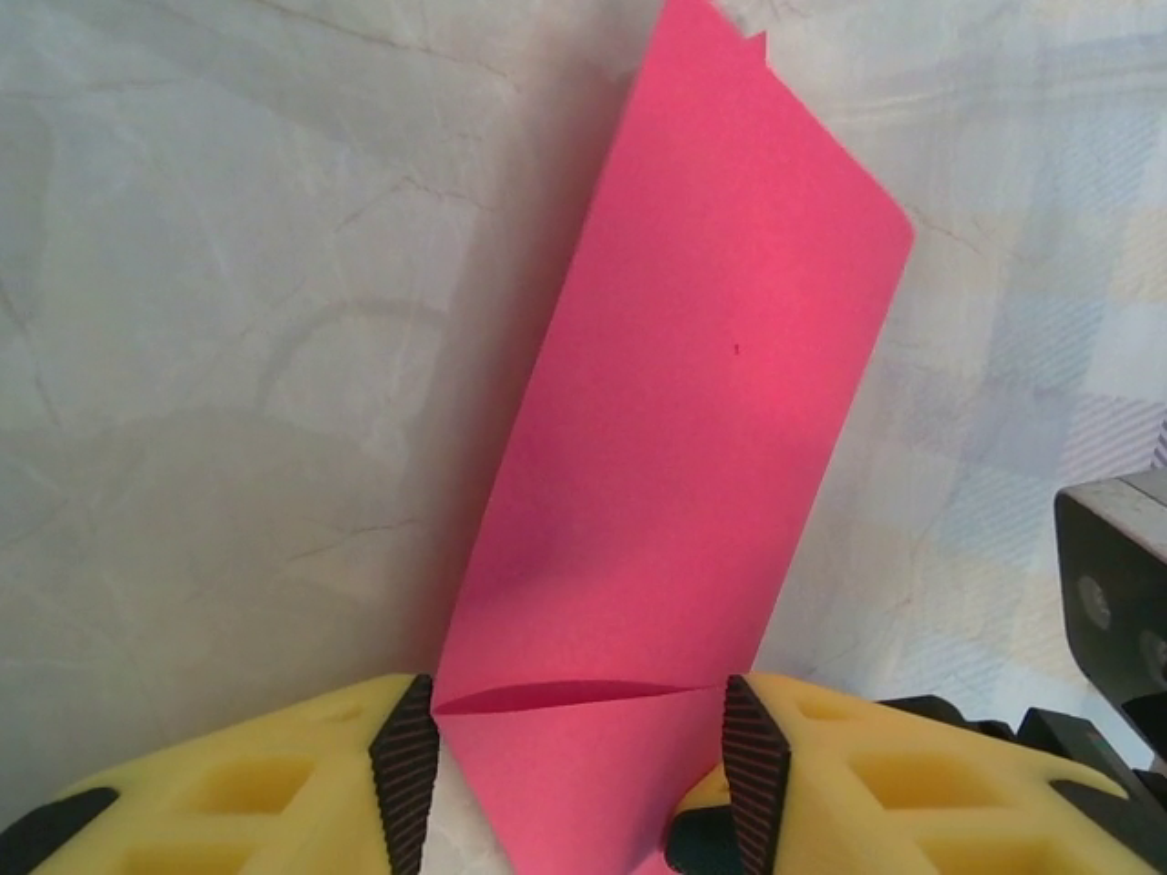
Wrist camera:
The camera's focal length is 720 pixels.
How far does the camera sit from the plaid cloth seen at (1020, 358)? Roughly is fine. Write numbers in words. Twenty-six centimetres
